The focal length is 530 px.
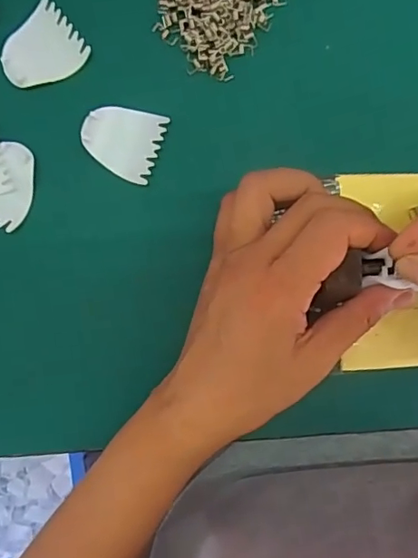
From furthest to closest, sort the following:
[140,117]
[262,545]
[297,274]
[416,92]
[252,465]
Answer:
[252,465] > [416,92] > [140,117] > [262,545] > [297,274]

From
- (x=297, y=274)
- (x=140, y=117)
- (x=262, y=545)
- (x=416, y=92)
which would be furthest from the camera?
(x=416, y=92)

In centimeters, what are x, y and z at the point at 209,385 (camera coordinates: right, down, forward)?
(0.0, 5.2, 25.9)

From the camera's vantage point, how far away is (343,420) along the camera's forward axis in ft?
1.023

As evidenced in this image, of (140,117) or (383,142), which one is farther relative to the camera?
(383,142)

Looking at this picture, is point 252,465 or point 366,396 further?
point 252,465

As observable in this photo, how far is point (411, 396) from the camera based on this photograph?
1.005ft

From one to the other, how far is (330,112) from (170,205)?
0.115 m

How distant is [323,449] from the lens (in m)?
0.382

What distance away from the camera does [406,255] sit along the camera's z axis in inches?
9.24

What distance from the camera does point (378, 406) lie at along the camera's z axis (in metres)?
0.310

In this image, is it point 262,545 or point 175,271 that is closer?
point 262,545

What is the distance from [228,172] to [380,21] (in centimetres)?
12.7

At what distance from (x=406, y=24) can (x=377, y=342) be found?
0.615 ft

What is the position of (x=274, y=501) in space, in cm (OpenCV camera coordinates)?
(3.9, 13.2, 31.1)

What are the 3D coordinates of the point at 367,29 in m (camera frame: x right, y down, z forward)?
(0.094, -0.147, 0.314)

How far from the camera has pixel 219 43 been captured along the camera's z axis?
0.968ft

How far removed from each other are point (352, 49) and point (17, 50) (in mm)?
193

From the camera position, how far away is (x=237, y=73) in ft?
0.986

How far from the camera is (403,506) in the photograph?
30.1 centimetres

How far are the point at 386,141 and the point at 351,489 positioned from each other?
217mm

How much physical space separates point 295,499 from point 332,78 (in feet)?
0.830

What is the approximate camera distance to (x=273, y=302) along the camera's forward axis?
0.764ft
